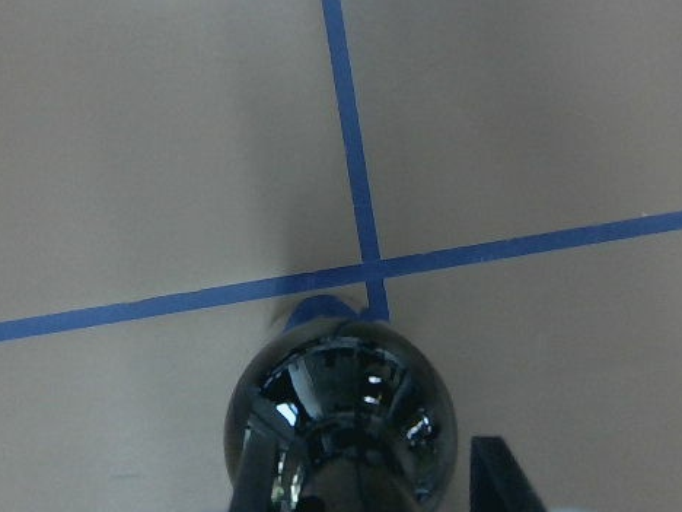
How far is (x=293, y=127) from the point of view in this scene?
0.358m

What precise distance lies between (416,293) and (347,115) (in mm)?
102

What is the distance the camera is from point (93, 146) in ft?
1.159

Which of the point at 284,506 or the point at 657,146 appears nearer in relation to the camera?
the point at 284,506

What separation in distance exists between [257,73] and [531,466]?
0.840 feet

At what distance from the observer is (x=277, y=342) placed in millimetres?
220

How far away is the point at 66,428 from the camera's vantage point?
14.03 inches

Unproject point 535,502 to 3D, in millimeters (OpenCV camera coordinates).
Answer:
(36, 46, 129)

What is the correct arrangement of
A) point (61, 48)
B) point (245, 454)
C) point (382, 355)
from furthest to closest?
point (61, 48) → point (382, 355) → point (245, 454)

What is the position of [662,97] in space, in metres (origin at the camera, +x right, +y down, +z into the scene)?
(0.174, -0.086, 0.366)

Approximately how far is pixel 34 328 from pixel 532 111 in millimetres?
290

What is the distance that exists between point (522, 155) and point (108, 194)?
0.222 meters

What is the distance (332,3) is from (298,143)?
3.05 inches

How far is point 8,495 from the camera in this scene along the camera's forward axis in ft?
1.168

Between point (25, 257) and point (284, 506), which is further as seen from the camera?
point (25, 257)

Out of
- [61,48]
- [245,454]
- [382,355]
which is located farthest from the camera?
[61,48]

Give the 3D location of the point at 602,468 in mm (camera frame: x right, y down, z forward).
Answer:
(140, 114, 370)

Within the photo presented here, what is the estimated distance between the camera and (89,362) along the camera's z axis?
356 millimetres

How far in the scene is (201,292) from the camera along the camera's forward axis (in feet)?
1.172

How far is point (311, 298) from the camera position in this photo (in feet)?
1.180

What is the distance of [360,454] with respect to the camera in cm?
16.8

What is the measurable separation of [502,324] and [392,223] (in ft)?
0.261
